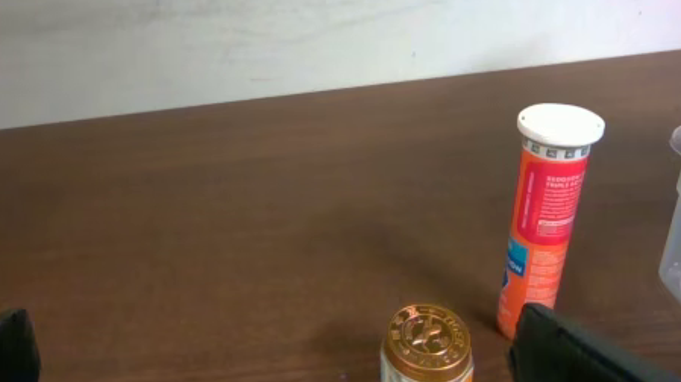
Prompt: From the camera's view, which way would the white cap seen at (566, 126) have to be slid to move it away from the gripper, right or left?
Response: right

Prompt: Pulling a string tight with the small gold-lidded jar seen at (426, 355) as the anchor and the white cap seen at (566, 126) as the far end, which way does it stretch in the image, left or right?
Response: right

